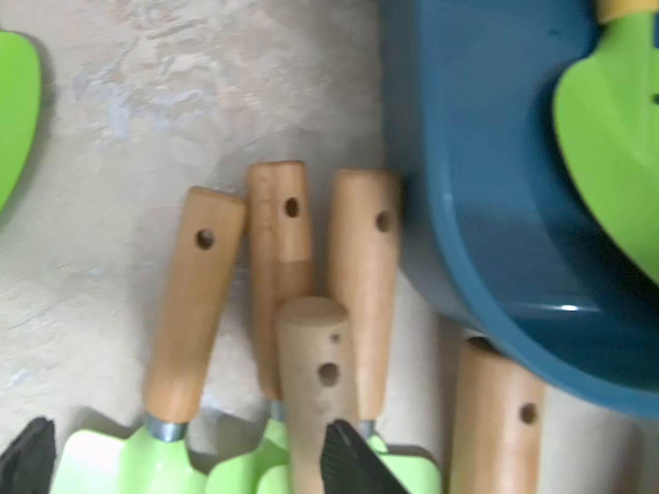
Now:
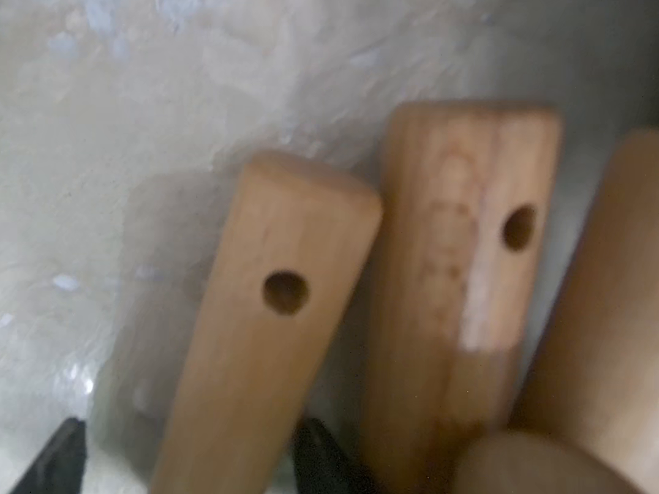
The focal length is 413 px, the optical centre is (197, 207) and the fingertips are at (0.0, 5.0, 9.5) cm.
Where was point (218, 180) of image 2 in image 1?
[181, 210]
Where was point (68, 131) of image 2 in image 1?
[100, 188]
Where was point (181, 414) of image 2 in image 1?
[162, 311]
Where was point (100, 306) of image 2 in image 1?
[117, 285]
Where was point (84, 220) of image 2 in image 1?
[109, 236]
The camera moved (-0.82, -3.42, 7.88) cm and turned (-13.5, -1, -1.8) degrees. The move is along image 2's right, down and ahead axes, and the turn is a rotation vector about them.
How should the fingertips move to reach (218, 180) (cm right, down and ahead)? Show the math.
Match in image 1: (181, 210)
Lens distortion: small
With the camera's turn undone = (181, 210) rotated by (13.5, 1, 1.8) degrees = (189, 111)
Disparity in y = 111 - 180 = -69 px
Pixels from centre = 111 - 207 = -96 px
Depth = (focal length * move down - pixels from centre * move ahead) / disparity = (413 * (-3.42) - (-96) * 7.88) / (-69) = (-1412.46 - (-756.48)) / (-69) = -655.98 / (-69) = 9.5 cm
Right of the camera = (x - centre x) * depth / focal length = (218 - 197) * 9.5 / 413 = 0.5 cm
Down from the camera = (y - centre y) * depth / focal length = (180 - 207) * 9.5 / 413 = -0.6 cm
From the fingertips = (right, down, depth) - fingertips = (0.5, -0.6, 9.5) - (0.0, 5.0, 9.5) = (0.5, -5.6, 0.0) cm
Between the fingers? no
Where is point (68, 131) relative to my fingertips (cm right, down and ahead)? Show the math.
Match in image 1: (100, 188)
Lens distortion: small
With the camera's turn undone = (100, 188) rotated by (13.5, 1, 1.8) degrees = (106, 85)
Disparity in y = 85 - 131 = -46 px
Pixels from centre = 85 - 207 = -122 px
Depth = (focal length * move down - pixels from centre * move ahead) / disparity = (413 * (-3.42) - (-122) * 7.88) / (-46) = (-1412.46 - (-961.36)) / (-46) = -451.1 / (-46) = 9.8 cm
Right of the camera = (x - centre x) * depth / focal length = (68 - 197) * 9.8 / 413 = -3.1 cm
Down from the camera = (y - centre y) * depth / focal length = (131 - 207) * 9.8 / 413 = -1.8 cm
From the fingertips = (right, down, depth) - fingertips = (-3.1, -1.8, 9.8) - (0.0, 5.0, 9.5) = (-3.1, -6.8, 0.3) cm
Between the fingers? no
